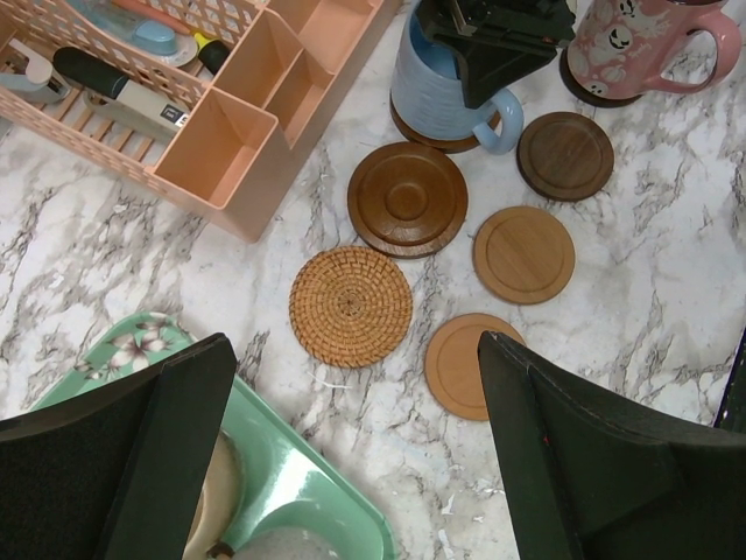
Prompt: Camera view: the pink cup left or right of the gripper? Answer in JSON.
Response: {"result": "right"}

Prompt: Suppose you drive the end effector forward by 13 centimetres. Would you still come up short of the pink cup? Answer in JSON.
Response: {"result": true}

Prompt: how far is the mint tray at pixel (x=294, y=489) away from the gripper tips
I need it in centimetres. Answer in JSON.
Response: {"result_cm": 27.1}

